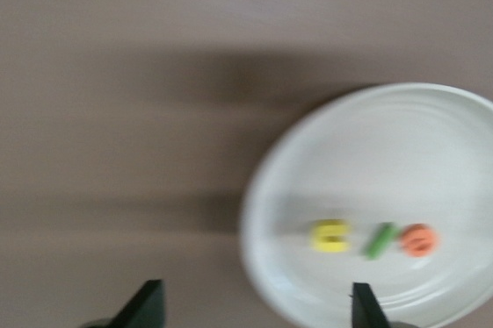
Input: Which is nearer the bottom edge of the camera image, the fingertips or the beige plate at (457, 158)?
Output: the fingertips
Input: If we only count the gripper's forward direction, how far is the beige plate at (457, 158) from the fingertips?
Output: roughly 2.9 in
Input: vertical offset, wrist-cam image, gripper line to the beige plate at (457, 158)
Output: up 2.3 in
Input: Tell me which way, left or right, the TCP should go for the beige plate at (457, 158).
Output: right
